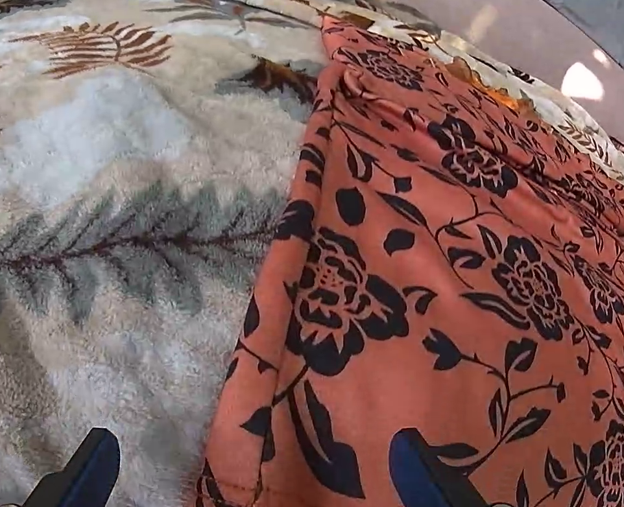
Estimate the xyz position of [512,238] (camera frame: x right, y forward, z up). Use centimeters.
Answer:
(13.0, 23.7, 1.4)

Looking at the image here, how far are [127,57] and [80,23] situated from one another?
121mm

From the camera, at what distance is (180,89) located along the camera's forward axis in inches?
8.81

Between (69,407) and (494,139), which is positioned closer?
(69,407)

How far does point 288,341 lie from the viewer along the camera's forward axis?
0.145 metres

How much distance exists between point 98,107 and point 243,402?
176mm

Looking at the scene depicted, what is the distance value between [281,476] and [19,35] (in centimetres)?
41.9

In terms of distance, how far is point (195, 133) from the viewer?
0.204 m

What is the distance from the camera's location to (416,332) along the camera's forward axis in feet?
0.553

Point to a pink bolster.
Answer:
(512,23)

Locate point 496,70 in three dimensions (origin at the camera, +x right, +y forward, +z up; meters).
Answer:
(0.331, 0.596, 0.332)

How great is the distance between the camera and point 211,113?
8.75 inches

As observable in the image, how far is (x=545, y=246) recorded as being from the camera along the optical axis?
0.252m

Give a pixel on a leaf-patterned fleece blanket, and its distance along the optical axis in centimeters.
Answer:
(26, 243), 13.5 centimeters

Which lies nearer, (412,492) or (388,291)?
(412,492)

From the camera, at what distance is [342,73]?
0.294 m

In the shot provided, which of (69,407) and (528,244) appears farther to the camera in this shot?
(528,244)

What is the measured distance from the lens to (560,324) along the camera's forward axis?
0.703 ft

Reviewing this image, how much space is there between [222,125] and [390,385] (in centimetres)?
16.6
